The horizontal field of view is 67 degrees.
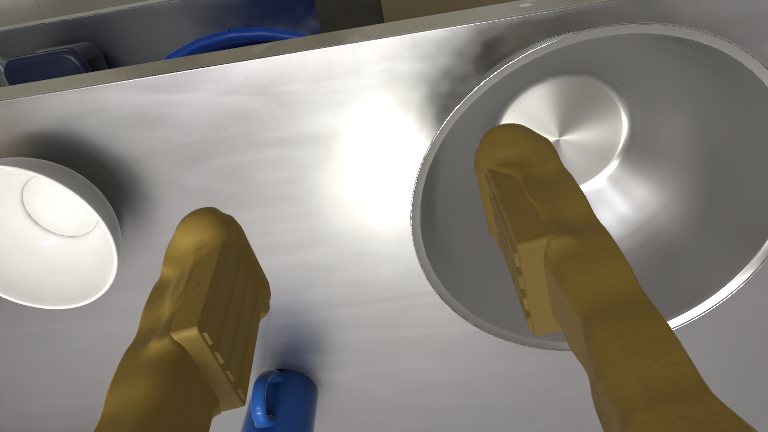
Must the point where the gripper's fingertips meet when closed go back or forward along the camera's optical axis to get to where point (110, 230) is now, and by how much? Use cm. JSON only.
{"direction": "forward", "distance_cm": 35.0}

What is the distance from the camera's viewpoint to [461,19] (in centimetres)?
46.6

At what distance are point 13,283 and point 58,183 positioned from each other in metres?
0.144

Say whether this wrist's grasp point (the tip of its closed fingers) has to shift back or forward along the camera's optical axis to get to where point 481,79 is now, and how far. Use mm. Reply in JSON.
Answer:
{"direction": "forward", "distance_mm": 252}

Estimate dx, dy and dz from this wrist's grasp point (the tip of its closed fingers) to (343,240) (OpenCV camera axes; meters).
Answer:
(-0.035, 0.022, 0.432)

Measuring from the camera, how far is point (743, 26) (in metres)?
0.448

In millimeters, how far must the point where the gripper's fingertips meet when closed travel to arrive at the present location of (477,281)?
361

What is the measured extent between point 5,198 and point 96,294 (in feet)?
0.398

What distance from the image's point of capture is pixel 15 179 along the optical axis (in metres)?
0.519

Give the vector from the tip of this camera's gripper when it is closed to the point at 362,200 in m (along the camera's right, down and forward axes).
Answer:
(-0.016, -0.016, 0.406)

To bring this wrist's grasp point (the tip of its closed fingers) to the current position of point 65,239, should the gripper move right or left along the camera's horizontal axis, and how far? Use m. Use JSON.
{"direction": "left", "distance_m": 0.302}

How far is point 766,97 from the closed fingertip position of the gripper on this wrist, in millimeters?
340

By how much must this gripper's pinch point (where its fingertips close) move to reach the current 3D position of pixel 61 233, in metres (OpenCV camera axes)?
(-0.306, 0.015, 0.425)

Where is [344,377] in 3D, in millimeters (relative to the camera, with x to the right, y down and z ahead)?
(-46, 187, 675)

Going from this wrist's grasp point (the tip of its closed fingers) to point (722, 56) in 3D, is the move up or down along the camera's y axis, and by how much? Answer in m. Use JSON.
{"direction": "up", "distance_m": 0.099}

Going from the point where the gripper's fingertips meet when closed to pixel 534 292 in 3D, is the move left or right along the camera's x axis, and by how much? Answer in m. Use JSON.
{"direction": "right", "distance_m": 0.030}

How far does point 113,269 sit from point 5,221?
126mm

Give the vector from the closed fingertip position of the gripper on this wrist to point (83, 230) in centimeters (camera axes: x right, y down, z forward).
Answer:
(-28.4, 1.2, 42.2)

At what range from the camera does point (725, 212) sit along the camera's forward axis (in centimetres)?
44.6

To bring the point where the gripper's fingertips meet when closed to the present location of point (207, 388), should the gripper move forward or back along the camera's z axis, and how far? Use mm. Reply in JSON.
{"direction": "back", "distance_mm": 28}
